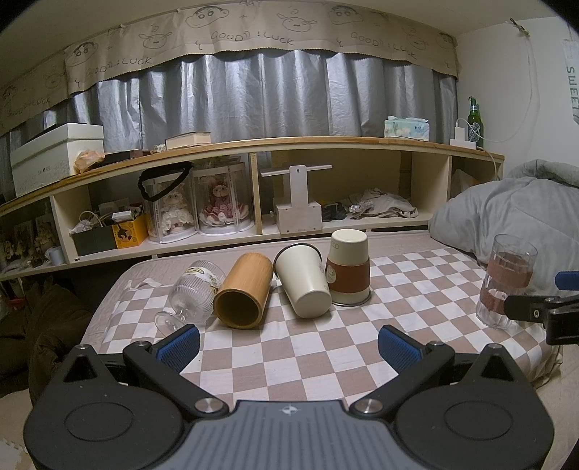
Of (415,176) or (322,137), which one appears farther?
(415,176)

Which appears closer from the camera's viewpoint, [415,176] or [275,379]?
[275,379]

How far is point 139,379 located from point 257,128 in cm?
107.4

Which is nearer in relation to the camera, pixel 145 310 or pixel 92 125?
pixel 145 310

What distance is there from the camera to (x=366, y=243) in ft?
1.31

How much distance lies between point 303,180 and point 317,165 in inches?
3.02

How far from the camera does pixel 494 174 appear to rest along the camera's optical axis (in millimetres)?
870

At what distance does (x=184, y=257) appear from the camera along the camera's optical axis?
0.75 meters

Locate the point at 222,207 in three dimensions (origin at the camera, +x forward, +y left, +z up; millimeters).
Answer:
(841, 215, 183)

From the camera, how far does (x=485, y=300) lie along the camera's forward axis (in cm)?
33.3

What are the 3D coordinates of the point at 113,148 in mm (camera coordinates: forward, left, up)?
(846, 706, 467)

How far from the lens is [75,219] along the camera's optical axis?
770mm

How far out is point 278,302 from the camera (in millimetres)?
441

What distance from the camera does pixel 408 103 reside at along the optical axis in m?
0.99

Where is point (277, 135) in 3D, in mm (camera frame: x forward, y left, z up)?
(999, 47, 516)

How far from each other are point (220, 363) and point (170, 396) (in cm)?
28.1

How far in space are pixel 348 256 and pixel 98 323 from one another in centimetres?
54.9

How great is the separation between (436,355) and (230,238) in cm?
76.5

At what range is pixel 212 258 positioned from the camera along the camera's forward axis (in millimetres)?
723

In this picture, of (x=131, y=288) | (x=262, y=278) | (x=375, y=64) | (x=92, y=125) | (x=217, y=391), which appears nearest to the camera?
(x=217, y=391)

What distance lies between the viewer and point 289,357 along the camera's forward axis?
0.33 meters

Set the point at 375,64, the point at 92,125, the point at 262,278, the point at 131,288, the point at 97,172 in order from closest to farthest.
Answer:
the point at 262,278
the point at 131,288
the point at 97,172
the point at 92,125
the point at 375,64

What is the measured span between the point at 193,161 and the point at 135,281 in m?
0.45
